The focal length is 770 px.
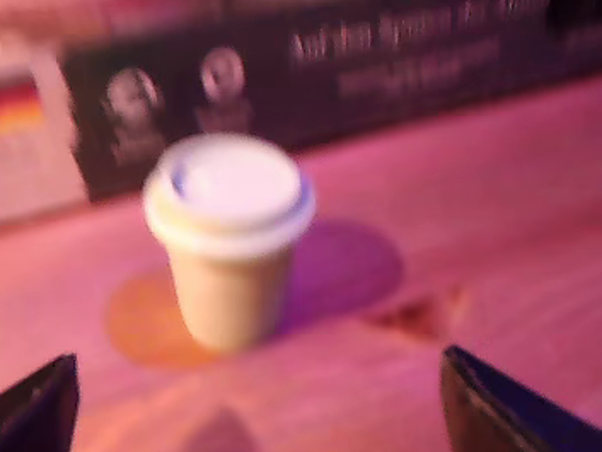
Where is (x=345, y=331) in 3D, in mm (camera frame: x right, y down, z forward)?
(10, 25, 190)

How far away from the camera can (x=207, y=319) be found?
0.177 meters

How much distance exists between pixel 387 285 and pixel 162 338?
5.9cm

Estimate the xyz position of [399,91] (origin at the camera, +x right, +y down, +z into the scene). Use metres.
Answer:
(0.031, -0.043, 0.249)

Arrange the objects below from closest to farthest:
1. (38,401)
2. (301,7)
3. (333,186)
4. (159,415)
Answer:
1. (38,401)
2. (159,415)
3. (301,7)
4. (333,186)

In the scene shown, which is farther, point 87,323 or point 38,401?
point 87,323

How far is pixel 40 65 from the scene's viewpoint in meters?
0.187

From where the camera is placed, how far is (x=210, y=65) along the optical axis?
8.27 inches

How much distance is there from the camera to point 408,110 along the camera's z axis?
0.836 feet

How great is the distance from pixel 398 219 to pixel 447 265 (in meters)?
0.021

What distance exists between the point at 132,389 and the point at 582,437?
0.337 ft

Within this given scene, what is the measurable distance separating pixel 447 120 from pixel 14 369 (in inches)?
6.33

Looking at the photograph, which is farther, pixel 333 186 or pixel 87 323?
pixel 333 186

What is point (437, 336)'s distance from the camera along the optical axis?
0.190 m

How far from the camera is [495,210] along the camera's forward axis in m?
0.229

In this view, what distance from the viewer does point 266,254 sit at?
15.8 cm

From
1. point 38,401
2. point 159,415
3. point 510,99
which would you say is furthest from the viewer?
point 510,99

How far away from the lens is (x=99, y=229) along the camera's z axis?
0.216 metres

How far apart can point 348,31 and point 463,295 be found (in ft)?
0.269

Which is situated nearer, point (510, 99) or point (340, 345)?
point (340, 345)

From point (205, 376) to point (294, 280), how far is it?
38 mm

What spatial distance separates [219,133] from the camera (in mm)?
226

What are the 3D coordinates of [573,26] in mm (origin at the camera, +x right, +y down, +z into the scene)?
(89, -66, 266)
